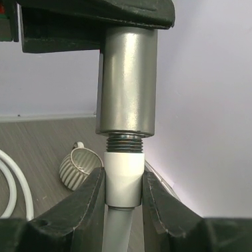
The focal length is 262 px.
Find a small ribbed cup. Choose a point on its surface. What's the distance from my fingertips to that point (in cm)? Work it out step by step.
Where the fingertips would meet: at (123, 177), depth ≈ 14.9 cm
Small ribbed cup: at (76, 170), depth ≈ 58.2 cm
Forward = object depth − fingertip depth = 58.2 − 14.9 = 43.3 cm
Right of the fingertips ≈ -11.3 cm
Down from the fingertips ≈ 3.8 cm
Distance = √(forward² + right² + down²) = √(43.3² + (-11.3)² + 3.8²) = 44.9 cm
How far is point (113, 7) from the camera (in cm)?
12.2
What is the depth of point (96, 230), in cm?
9.9
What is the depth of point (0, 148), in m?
0.61
